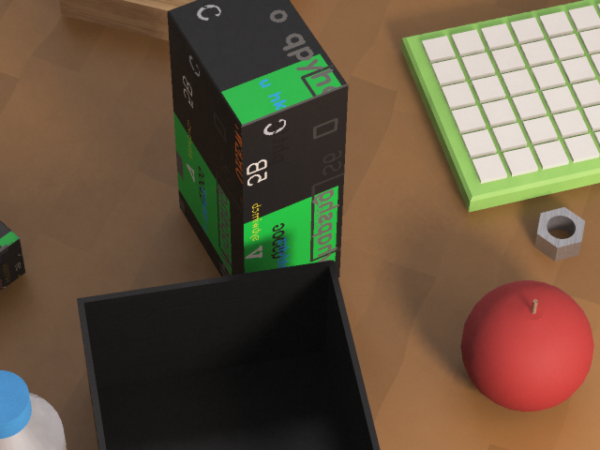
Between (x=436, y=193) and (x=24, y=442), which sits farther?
(x=436, y=193)

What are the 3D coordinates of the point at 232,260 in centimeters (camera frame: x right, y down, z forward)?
(-3.7, 1.9, 110.6)

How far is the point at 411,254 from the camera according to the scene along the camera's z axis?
1.156m

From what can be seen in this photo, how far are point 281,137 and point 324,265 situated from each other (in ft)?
0.247

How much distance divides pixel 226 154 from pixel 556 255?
0.222 m

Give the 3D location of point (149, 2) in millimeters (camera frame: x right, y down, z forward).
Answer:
(-92, -136, 1231)

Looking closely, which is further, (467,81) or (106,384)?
(467,81)

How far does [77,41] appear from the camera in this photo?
4.096 feet

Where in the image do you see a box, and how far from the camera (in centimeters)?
(257, 134), 100.3 centimeters

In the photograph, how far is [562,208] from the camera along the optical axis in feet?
3.803

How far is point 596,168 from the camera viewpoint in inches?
46.31

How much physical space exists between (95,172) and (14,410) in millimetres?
271

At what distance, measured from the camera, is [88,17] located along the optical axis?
125.5 cm

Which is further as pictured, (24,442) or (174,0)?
(174,0)

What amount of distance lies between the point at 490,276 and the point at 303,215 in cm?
13.1

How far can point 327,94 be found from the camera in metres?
1.006

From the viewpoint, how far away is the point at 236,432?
108.2 cm

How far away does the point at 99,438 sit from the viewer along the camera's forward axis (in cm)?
98.4
